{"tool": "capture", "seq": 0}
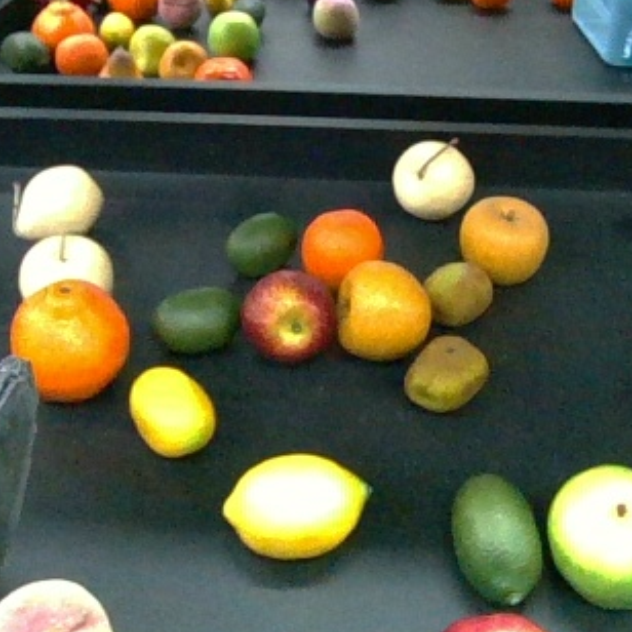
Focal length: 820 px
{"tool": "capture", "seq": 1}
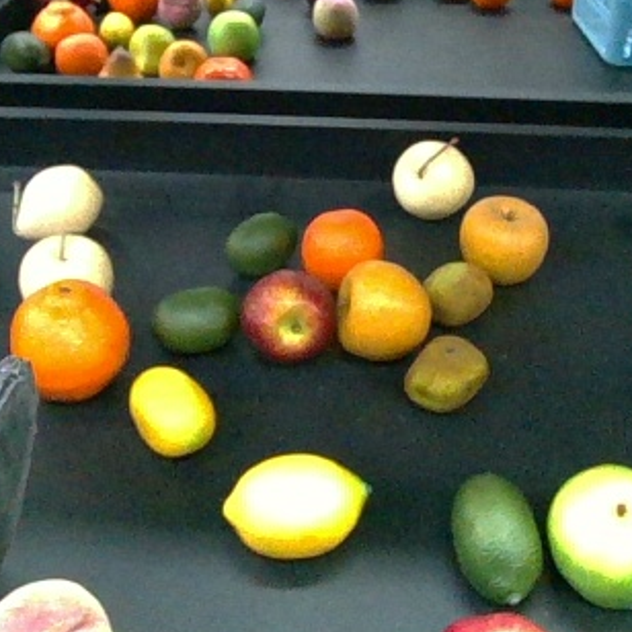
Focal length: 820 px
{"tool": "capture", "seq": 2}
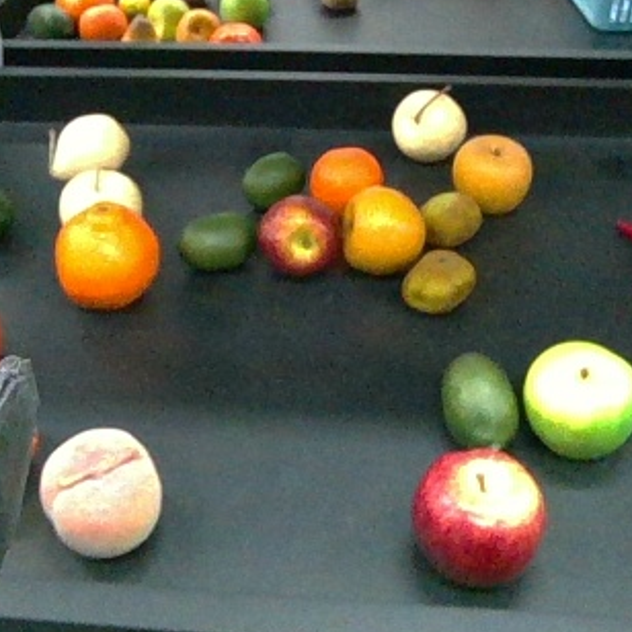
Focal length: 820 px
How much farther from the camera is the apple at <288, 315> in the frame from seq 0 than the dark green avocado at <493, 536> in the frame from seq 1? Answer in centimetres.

17.7 cm

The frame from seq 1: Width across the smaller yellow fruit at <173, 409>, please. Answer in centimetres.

7.7 cm

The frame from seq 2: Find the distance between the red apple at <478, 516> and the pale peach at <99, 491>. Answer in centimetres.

23.4 cm

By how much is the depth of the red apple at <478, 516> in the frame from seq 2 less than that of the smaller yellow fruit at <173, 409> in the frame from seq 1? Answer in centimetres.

12.9 cm

